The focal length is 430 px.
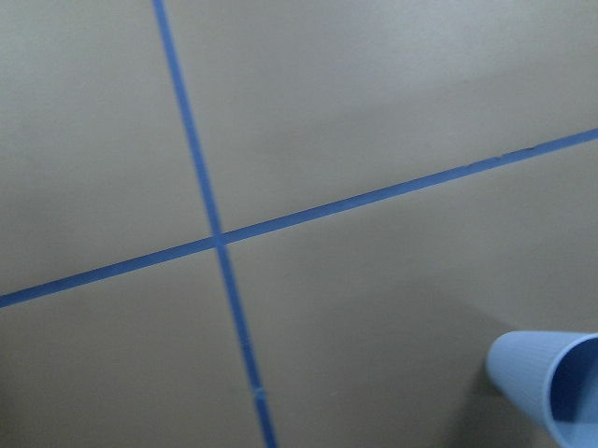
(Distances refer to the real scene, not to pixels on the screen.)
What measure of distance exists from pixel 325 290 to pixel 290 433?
4.86 inches

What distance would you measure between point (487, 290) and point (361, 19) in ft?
0.907

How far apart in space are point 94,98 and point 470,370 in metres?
0.412

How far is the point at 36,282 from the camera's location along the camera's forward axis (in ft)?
1.219

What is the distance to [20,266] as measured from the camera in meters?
0.373

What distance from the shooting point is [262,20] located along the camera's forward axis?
0.405 meters

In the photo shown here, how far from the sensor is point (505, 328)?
385 millimetres

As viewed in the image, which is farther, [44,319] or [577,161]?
[577,161]

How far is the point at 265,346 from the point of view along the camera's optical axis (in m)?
0.374

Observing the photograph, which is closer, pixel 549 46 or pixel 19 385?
pixel 19 385

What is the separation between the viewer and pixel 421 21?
0.411 metres

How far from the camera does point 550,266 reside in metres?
0.392

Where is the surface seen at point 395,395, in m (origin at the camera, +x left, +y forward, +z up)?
(-0.083, 0.374, -0.145)

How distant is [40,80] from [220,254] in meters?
0.227

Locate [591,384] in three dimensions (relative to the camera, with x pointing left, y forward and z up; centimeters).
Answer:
(-23.1, 34.1, -12.4)

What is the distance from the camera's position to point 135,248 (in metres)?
0.378

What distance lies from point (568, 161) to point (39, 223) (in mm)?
481

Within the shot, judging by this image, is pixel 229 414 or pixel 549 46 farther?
pixel 549 46

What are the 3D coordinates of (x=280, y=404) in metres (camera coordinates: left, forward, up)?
(0.016, 0.369, -0.151)

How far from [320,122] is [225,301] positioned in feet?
0.595

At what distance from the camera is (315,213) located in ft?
1.276
